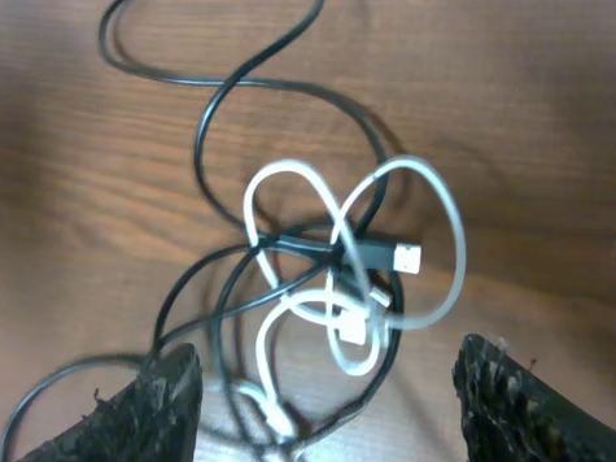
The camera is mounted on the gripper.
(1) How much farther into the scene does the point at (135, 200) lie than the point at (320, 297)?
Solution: 3.9cm
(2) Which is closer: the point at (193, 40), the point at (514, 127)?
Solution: The point at (514, 127)
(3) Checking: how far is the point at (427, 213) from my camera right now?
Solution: 22.6cm
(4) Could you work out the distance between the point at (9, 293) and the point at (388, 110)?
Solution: 26.1cm
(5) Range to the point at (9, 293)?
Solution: 26.9cm
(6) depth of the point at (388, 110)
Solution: 24.4cm
